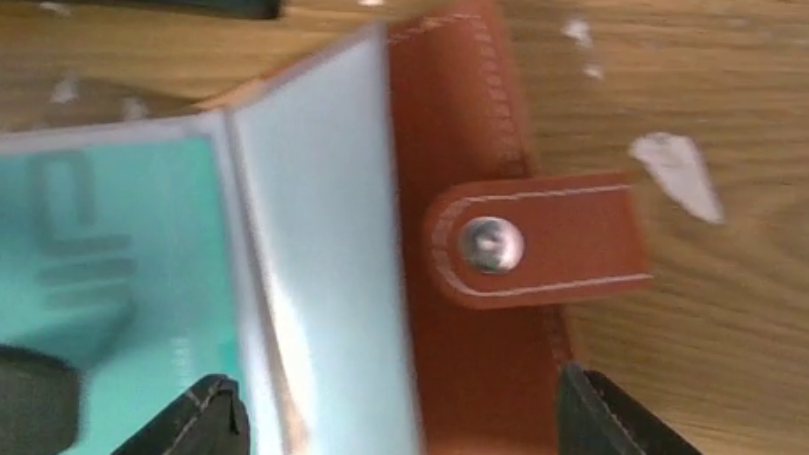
Prompt: Hit the teal card at (97, 246) sideways toward the farthest side edge of the frame. Which way is that, right or left?
Response: right

Prompt: Rotating the image by a full turn, which half holds the teal card at (97, 246), right or left?
Response: left

